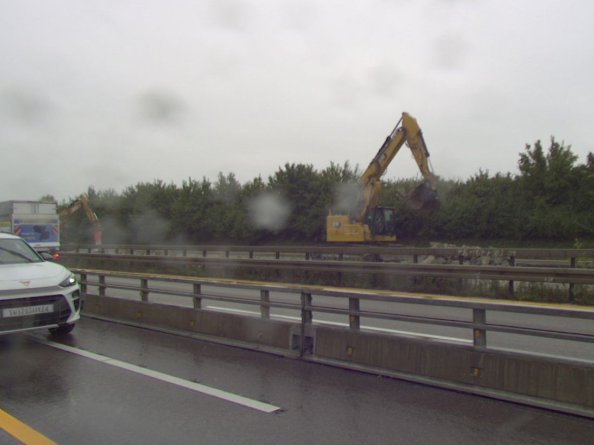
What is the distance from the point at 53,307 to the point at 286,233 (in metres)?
43.6

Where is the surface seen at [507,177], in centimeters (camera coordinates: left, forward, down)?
(-1552, 3922, -322)

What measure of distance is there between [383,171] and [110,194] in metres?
59.4

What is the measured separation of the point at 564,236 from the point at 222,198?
36311 mm

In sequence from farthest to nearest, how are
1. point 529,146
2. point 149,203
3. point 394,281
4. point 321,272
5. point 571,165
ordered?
point 149,203
point 529,146
point 571,165
point 321,272
point 394,281

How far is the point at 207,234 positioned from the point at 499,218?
106 ft

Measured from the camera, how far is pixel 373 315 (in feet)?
32.2

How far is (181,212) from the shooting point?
62.9 metres

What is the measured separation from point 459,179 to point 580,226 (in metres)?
14.1

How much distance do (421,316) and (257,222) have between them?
4589 cm

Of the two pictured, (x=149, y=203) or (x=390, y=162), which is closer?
(x=390, y=162)

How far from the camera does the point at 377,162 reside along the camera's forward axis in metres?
31.5

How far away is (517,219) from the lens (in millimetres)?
37146

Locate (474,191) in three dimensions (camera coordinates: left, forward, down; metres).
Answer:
(-13.61, 40.79, -2.35)

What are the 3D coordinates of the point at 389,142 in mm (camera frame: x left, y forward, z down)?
(-5296, 30534, -4409)

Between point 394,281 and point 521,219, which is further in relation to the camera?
point 521,219

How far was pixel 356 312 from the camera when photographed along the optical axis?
33.6ft

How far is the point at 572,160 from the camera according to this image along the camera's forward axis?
117 feet

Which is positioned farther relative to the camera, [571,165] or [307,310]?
[571,165]

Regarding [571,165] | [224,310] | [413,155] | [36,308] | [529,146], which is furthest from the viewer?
[529,146]

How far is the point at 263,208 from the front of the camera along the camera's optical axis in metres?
51.6

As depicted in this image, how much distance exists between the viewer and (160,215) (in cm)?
6757

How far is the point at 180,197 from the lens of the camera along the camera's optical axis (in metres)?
63.3
